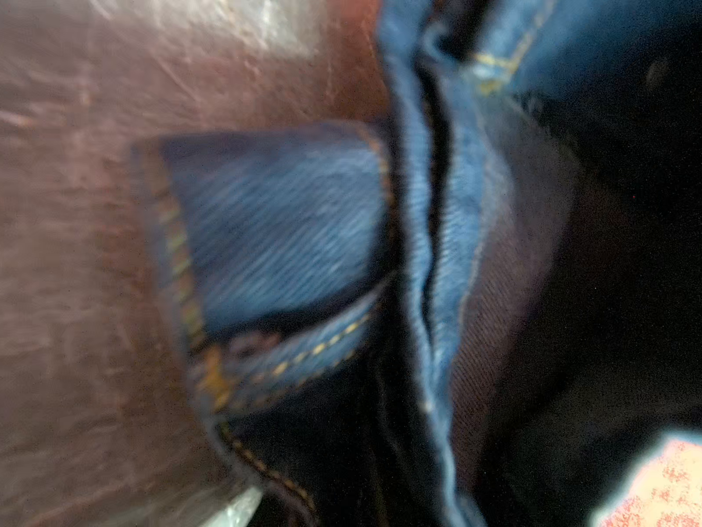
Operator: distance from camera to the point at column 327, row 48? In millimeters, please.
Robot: 77 mm.
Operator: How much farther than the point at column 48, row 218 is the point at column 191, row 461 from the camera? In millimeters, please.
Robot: 27 mm.
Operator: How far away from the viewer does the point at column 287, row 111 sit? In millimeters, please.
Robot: 74 mm.
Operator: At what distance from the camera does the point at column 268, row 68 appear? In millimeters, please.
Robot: 69 mm.
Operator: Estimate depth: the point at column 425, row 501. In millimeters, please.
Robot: 67 mm.
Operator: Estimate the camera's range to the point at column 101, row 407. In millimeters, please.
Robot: 57 mm.
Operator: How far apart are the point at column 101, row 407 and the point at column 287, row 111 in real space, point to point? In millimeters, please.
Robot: 73 mm.
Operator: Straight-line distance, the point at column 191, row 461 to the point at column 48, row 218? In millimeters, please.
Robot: 61 mm.
